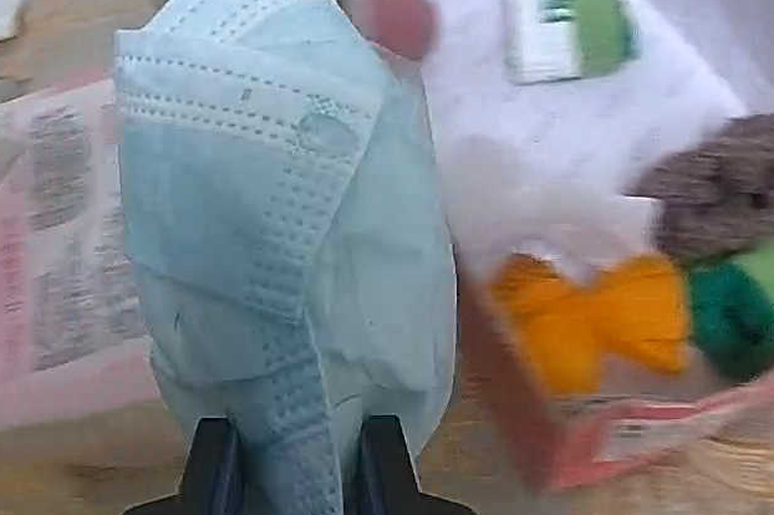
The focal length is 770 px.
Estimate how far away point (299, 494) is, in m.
0.112
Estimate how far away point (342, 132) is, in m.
0.115
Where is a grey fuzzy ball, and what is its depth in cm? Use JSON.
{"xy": [737, 180], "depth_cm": 21.9}
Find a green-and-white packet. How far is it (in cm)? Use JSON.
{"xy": [565, 29], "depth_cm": 30.1}
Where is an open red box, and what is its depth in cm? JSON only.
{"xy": [713, 417], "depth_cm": 19.7}
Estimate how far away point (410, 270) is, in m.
0.119
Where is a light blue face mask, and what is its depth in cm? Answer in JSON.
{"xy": [285, 180], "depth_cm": 11.4}
